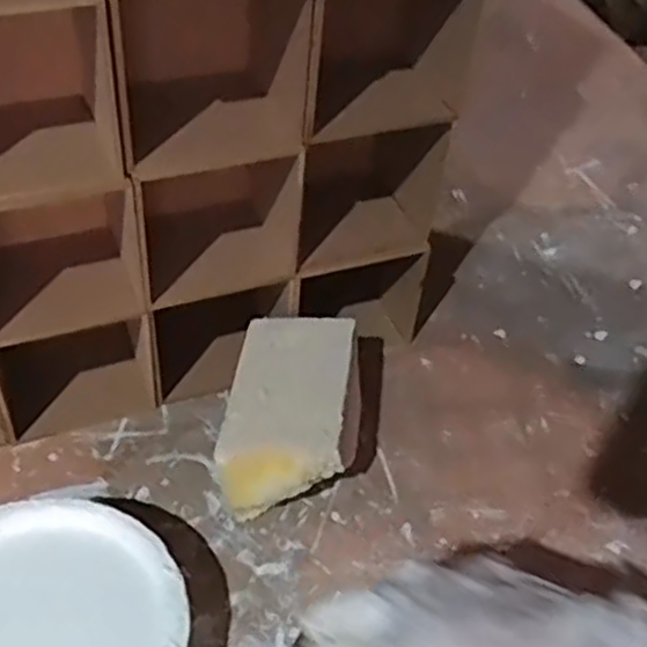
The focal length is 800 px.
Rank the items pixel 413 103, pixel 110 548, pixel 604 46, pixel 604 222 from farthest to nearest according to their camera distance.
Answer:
1. pixel 604 46
2. pixel 604 222
3. pixel 413 103
4. pixel 110 548

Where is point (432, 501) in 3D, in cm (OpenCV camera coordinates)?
(7.8, 12.9, 58.4)

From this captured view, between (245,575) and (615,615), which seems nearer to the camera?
(615,615)

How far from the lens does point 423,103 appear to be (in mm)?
544

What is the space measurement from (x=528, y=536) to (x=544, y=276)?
276 mm

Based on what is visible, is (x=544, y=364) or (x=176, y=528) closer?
(x=176, y=528)

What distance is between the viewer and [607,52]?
3.315ft

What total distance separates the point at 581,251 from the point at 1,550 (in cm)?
57.2

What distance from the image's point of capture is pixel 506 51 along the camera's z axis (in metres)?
1.006

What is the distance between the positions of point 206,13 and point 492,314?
1.169 feet

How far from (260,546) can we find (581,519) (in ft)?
0.747

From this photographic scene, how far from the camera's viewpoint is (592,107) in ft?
3.112

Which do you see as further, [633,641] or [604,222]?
[604,222]

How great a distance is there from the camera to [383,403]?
652mm

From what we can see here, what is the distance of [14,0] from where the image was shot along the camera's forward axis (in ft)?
1.290

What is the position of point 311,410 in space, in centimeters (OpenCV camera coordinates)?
(-0.8, 5.7, 52.9)

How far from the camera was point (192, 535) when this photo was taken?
554 mm

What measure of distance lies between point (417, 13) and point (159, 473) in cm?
37.9

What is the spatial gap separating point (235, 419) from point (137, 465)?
0.365 feet

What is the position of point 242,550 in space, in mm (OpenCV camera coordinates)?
(-55, 155, 546)

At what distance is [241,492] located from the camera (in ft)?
1.686

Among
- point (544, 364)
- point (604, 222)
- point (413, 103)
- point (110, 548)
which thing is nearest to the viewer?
point (110, 548)

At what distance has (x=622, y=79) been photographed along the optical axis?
96.2 cm
